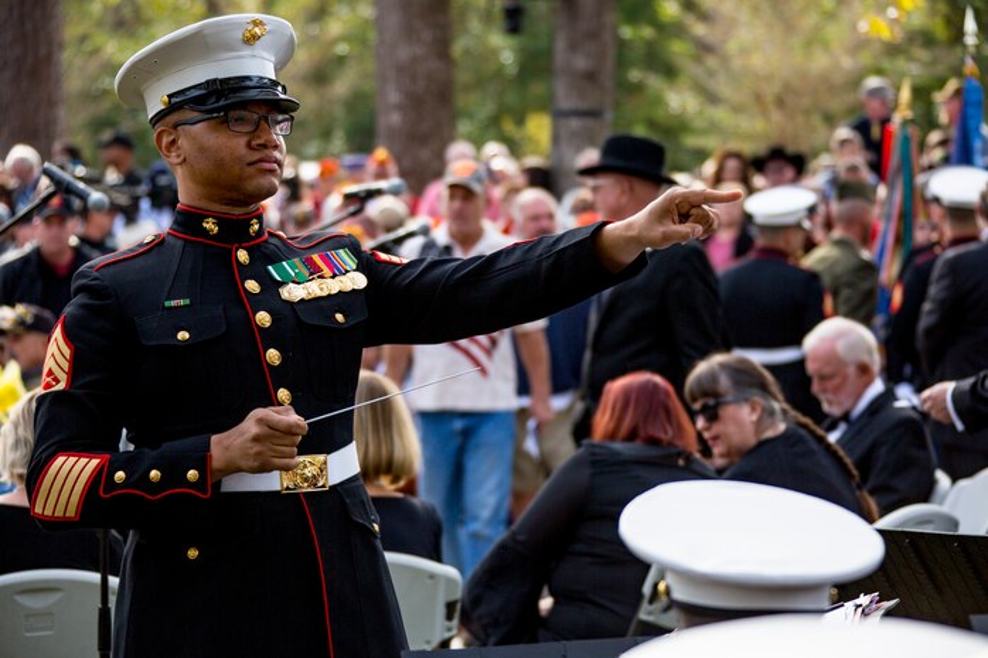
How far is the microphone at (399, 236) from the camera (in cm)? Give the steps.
Edges: (371, 250), (430, 222)
Actual span parallel to the image plane: about 24.3 cm
Span in pixels = sqrt((430 - 371)^2 + (250 - 222)^2) = 65 px
Focal length: about 3410 px
Depth = focal length * actual span / span in pixels = 3410 * 24.3 / 65 = 1274.8 cm
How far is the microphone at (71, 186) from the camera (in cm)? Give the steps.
Edges: (42, 168), (108, 207)
Actual span parallel to the image plane: about 23.5 cm
Span in pixels = sqrt((108 - 42)^2 + (207 - 168)^2) = 77 px
Depth = focal length * actual span / span in pixels = 3410 * 23.5 / 77 = 1040.7 cm
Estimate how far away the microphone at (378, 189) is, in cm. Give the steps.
Edges: (342, 194), (406, 184)
Actual span parallel to the image plane: about 24.7 cm
Span in pixels = sqrt((406 - 342)^2 + (194 - 184)^2) = 65 px
Depth = focal length * actual span / span in pixels = 3410 * 24.7 / 65 = 1295.8 cm
